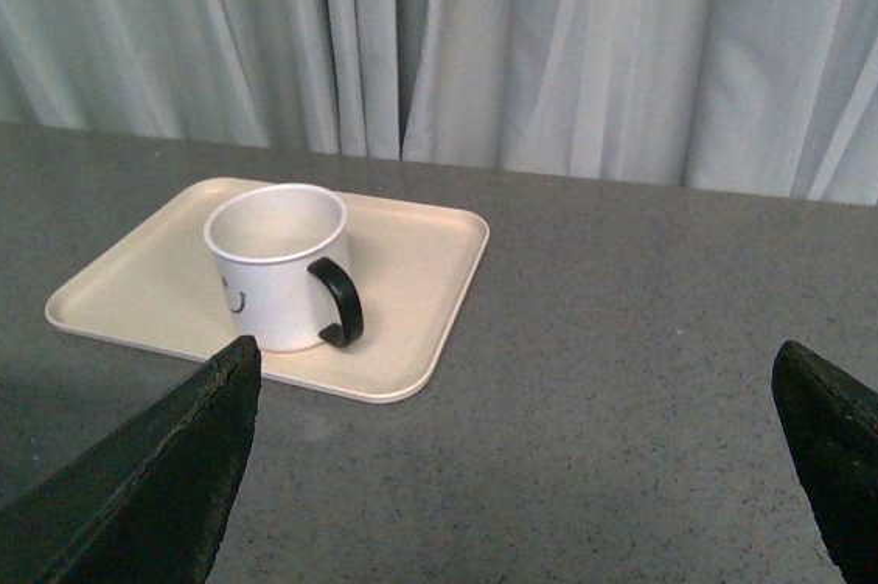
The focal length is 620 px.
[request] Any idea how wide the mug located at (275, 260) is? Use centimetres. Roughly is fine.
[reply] roughly 9 cm
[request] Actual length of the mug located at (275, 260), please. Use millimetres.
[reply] roughly 124 mm
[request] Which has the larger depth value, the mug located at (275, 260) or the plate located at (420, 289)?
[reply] the plate
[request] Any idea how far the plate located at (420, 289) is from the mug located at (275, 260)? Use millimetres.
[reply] roughly 141 mm
